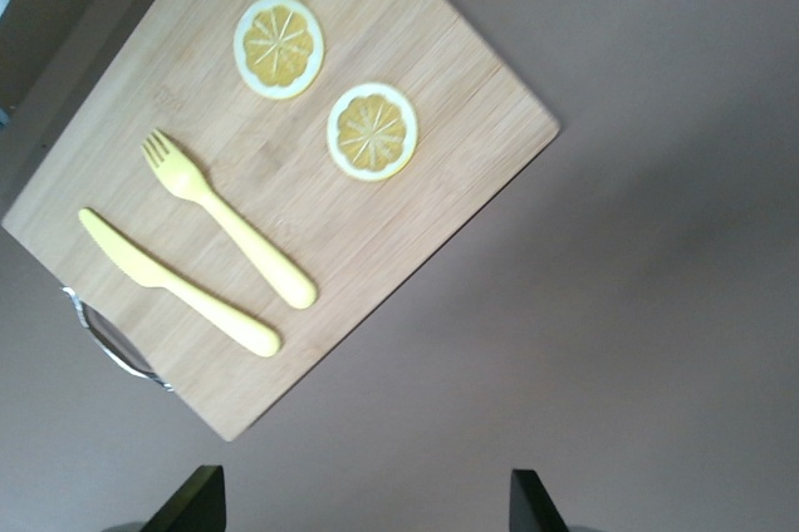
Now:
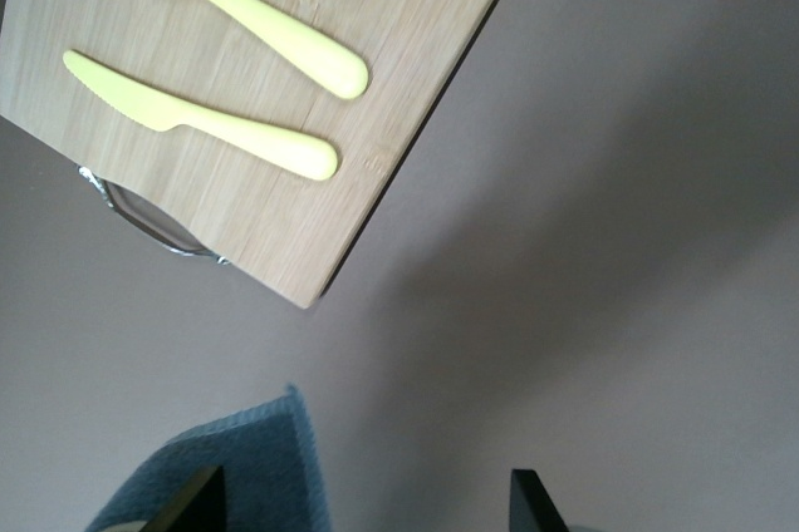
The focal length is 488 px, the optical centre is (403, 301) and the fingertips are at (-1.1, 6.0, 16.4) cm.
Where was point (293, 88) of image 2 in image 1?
[258, 286]
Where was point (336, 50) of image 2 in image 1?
[294, 274]
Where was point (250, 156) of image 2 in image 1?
[211, 323]
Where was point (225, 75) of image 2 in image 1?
[208, 262]
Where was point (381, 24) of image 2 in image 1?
[333, 264]
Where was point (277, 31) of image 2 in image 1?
[253, 248]
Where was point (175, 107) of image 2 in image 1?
[160, 273]
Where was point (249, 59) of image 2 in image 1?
[229, 257]
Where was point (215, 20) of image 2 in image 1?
[210, 224]
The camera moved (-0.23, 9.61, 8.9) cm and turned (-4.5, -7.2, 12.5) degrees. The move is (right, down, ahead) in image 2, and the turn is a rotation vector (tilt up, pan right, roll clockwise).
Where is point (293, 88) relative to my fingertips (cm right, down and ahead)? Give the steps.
Match in image 1: (258, 286)
Lens distortion: small
Corrected for the turn = (258, 286) rotated by (4.5, 7.2, -12.5) degrees = (318, 273)
Disparity in y = 273 − 88 = 185 px
Pixels from centre = 273 − 301 = -28 px
Depth = (focal length × move down − pixels from centre × move ahead) ÷ disparity = (488 × 9.61 − (-28) × 8.9) ÷ 185 = (4689.68 − (-249.2)) ÷ 185 = 4938.88 ÷ 185 = 26.7 cm
Right of the camera ≈ -6.1 cm
Down from the camera ≈ -11.8 cm
Offset = (right, down, depth) − fingertips = (-6.1, -11.8, 26.7) − (-1.1, 6.0, 16.4) = (-5.0, -17.8, 10.3) cm
Between the fingers? no
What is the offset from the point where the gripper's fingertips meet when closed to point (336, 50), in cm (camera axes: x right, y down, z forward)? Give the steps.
Match in image 1: (294, 274)
Lens distortion: small
Corrected for the turn = (294, 274) rotated by (4.5, 7.2, -12.5) degrees = (349, 254)
Disparity in y = 254 − 50 = 204 px
Pixels from centre = 254 − 301 = -47 px
Depth = (focal length × move down − pixels from centre × move ahead) ÷ disparity = (488 × 9.61 − (-47) × 8.9) ÷ 204 = (4689.68 − (-418.3)) ÷ 204 = 5107.98 ÷ 204 = 25.0 cm
Right of the camera ≈ -3.5 cm
Down from the camera ≈ -13.0 cm
Offset = (right, down, depth) − fingertips = (-3.5, -13.0, 25.0) − (-1.1, 6.0, 16.4) = (-2.4, -19.0, 8.6) cm
Between the fingers? no
